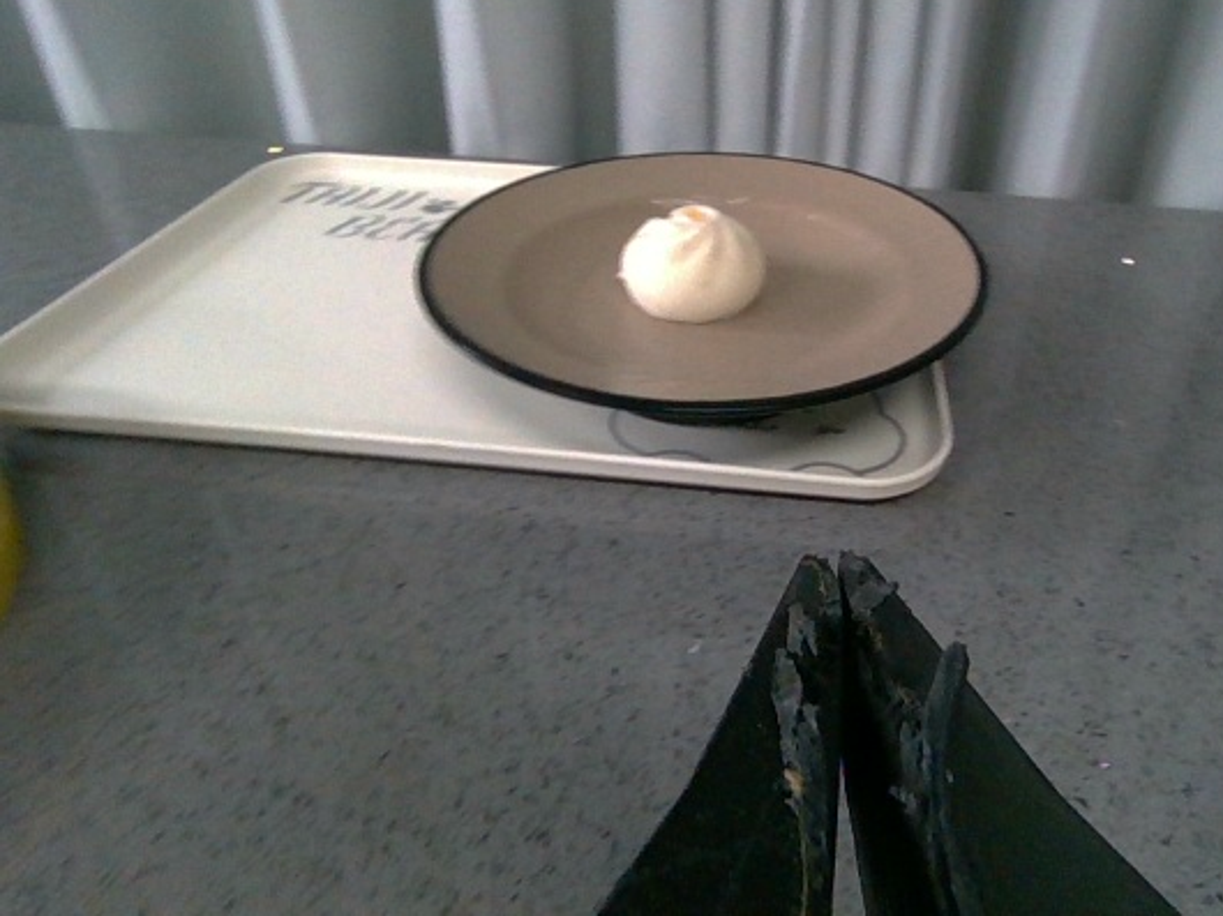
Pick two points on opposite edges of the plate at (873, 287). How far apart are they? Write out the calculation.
Real span ~ 21.2 cm
Edge pixels: (418, 288), (984, 288)
Span in the image = 984 - 418 = 566 px
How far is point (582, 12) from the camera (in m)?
0.58
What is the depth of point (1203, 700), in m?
0.26
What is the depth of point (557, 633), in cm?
26.9
